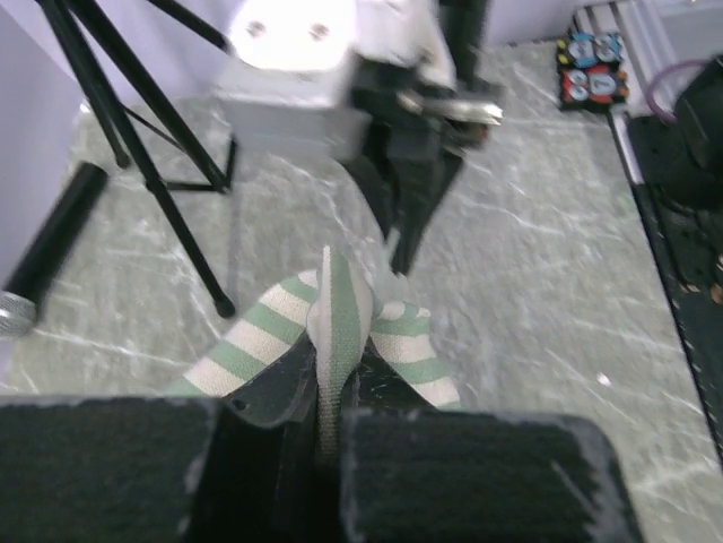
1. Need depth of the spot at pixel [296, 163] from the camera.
Approximately 21.6 inches.
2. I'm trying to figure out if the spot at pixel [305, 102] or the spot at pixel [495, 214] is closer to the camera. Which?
The spot at pixel [305, 102].
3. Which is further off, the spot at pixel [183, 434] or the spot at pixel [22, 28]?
The spot at pixel [22, 28].
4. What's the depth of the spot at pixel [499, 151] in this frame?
Approximately 20.0 inches.
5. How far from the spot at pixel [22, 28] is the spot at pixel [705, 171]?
Approximately 31.4 inches.
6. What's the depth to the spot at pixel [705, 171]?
Approximately 14.9 inches.
